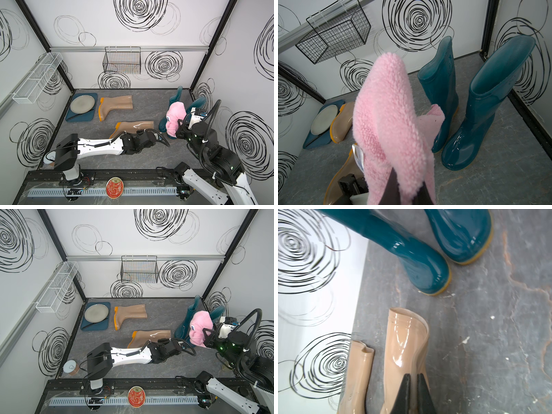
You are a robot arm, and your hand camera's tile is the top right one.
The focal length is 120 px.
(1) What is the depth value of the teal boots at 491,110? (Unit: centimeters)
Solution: The teal boots at 491,110 sits about 28.2 centimeters away.
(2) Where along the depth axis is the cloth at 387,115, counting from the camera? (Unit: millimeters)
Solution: 77 millimeters.
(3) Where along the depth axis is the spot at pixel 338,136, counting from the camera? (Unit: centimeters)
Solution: Roughly 54.5 centimeters.
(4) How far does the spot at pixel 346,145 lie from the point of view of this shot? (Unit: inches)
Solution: Around 22.3 inches.
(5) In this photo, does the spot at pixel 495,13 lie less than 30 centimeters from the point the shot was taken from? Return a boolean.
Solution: false
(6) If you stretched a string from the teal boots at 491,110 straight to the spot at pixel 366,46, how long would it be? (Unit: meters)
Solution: My estimate is 0.656 meters.
